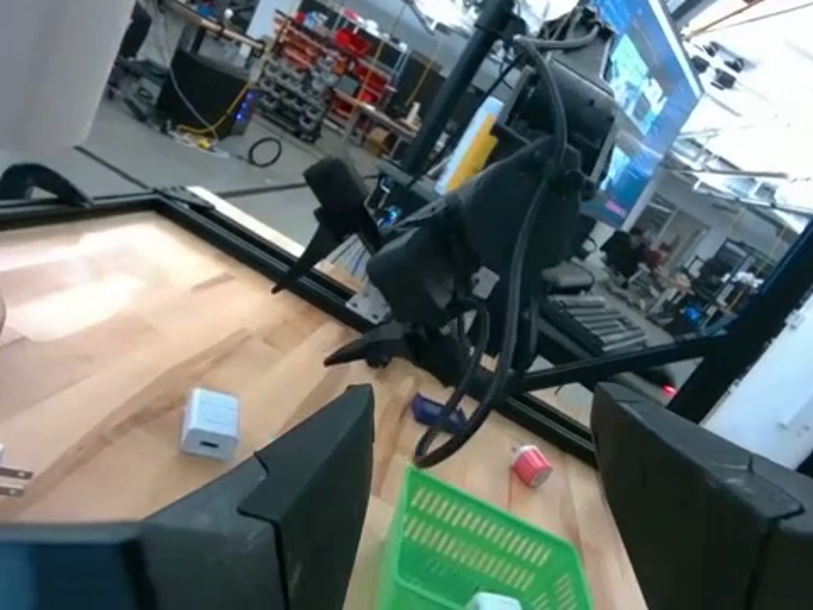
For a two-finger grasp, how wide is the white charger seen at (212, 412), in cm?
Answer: 3.7 cm.
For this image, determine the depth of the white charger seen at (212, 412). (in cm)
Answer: 39.9 cm.
